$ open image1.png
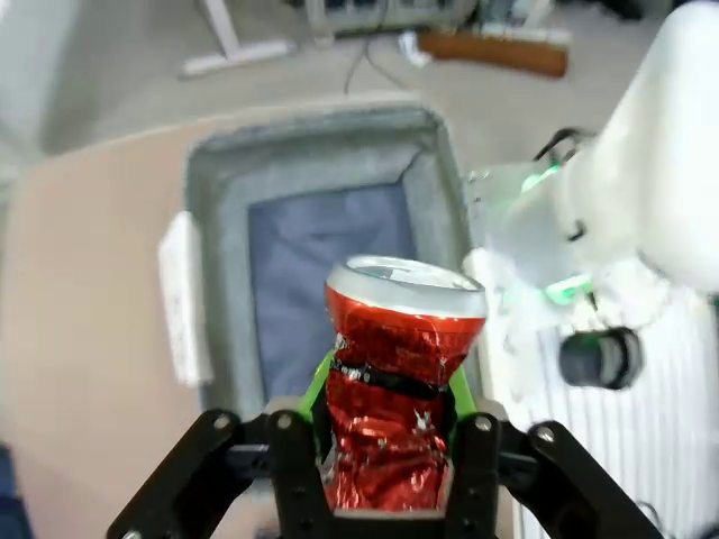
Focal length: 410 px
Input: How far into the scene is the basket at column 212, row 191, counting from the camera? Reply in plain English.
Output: The basket at column 212, row 191 appears at a camera distance of 36.6 centimetres.
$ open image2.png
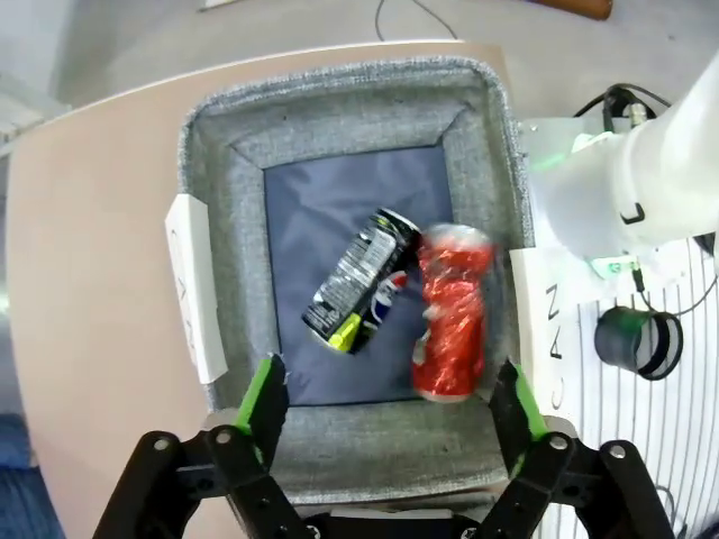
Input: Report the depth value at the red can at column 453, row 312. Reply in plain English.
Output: From the look of it, the red can at column 453, row 312 is 28.4 centimetres from the camera.
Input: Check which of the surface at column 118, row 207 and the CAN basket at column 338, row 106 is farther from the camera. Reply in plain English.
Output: Of the surface at column 118, row 207 and the CAN basket at column 338, row 106, the one farther from the camera is the surface at column 118, row 207.
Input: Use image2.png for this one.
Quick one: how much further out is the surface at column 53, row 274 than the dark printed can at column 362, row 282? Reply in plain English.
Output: The distance from the camera to the surface at column 53, row 274 exceeds that to the dark printed can at column 362, row 282 by 7.1 centimetres.
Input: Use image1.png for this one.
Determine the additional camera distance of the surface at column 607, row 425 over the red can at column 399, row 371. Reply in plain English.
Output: Relative to the camera, the surface at column 607, row 425 is deeper than the red can at column 399, row 371 by 38.0 centimetres.
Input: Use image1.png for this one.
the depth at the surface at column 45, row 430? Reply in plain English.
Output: The depth at the surface at column 45, row 430 is 35.5 centimetres.
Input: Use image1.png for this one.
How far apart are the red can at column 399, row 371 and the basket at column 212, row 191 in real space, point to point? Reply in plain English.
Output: The straight-line distance between the red can at column 399, row 371 and the basket at column 212, row 191 is 31.3 centimetres.
